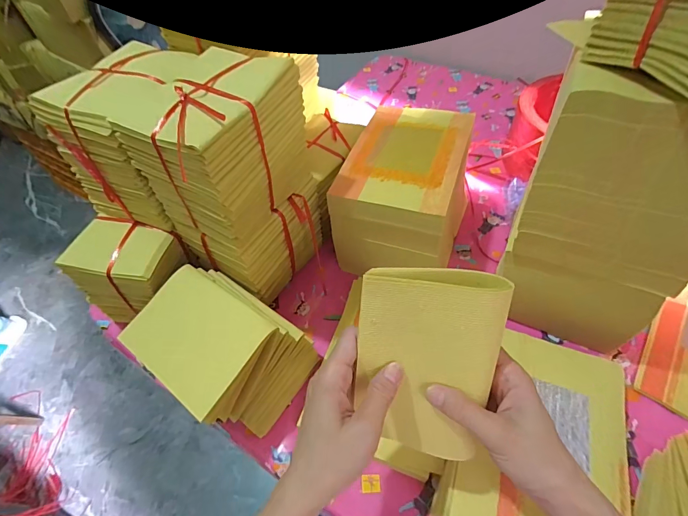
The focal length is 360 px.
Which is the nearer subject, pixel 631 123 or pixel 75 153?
pixel 631 123

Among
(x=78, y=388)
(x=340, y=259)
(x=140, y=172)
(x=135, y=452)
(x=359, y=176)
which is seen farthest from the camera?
(x=78, y=388)

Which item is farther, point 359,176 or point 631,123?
point 359,176

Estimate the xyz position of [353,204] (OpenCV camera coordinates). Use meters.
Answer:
(0.013, -0.072, 0.477)

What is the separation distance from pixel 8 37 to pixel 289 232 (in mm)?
1347

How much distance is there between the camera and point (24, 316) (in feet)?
4.59

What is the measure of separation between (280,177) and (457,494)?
391 mm

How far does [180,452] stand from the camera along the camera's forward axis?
3.685 feet

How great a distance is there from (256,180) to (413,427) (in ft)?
0.96

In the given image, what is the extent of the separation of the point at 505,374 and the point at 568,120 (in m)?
0.22

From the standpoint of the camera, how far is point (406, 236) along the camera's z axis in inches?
19.15

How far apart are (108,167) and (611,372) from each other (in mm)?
619

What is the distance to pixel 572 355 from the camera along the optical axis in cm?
42.0

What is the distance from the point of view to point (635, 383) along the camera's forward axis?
45.0 centimetres

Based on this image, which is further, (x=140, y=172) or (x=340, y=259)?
(x=340, y=259)

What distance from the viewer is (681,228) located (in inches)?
12.33

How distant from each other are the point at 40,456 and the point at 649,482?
5.026ft

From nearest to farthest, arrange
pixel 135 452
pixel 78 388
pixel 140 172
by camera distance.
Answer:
pixel 140 172 → pixel 135 452 → pixel 78 388

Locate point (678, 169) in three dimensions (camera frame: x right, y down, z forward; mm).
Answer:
(272, -72, 292)

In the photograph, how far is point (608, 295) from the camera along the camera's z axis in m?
0.41

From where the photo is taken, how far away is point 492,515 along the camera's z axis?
338mm

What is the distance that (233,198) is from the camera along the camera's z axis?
37.0 cm

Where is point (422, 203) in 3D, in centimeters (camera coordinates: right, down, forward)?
(10.0, -6.9, 45.6)
